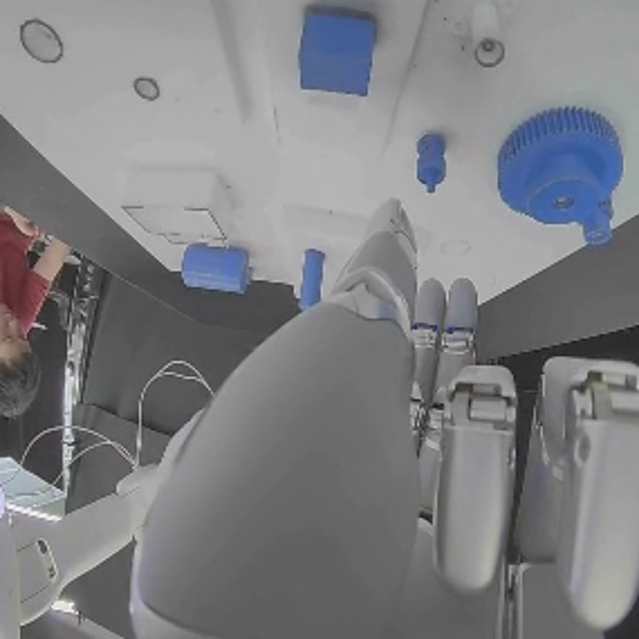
Which is closer to the camera if you compare the spot at (572, 200) and the spot at (110, 368)?
Answer:
The spot at (572, 200)
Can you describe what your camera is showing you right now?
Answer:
My gray and white robotic hand is in front of a pale work surface holding several blue parts, including a gear and a block, with a person in red visible off to the left.
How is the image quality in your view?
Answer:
The image is somewhat soft and grainy, with washed-out colours apart from the blues and red.
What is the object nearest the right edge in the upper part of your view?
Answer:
It is a blue toothed gear.
